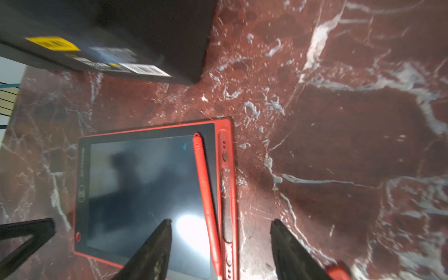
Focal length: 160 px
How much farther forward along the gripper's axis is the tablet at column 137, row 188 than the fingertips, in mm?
About 70 mm along the axis.
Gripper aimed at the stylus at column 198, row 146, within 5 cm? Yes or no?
yes
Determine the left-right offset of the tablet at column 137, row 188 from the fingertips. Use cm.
From here, 9.3 cm left.
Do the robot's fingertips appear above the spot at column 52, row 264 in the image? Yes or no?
Yes.
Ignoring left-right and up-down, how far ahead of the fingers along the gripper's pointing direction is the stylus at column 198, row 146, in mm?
About 67 mm, forward only.
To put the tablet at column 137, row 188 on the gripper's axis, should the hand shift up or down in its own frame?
The gripper should go down.
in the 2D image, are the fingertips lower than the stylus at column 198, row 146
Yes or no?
Yes.
